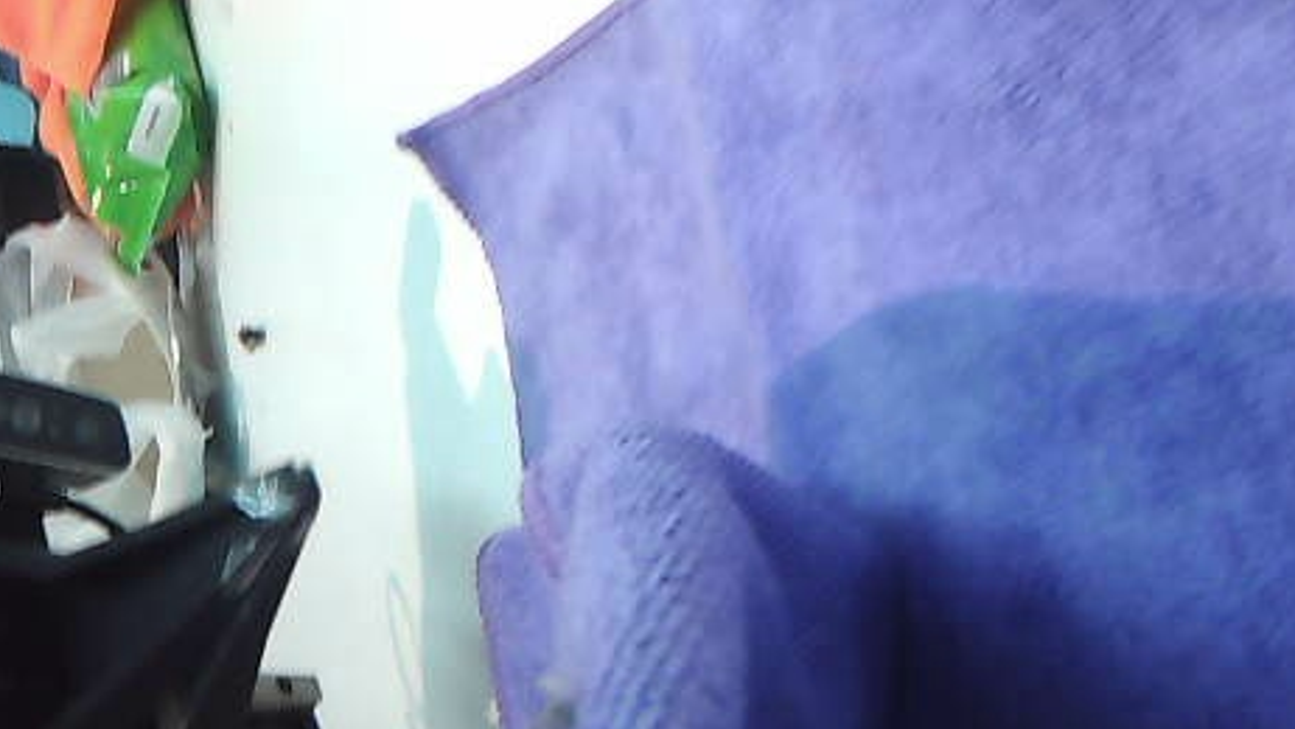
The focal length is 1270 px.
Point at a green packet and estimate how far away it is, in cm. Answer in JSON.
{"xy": [138, 121], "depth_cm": 73.5}
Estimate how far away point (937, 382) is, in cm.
19.5
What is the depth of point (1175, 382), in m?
0.156
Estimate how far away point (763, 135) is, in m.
0.233
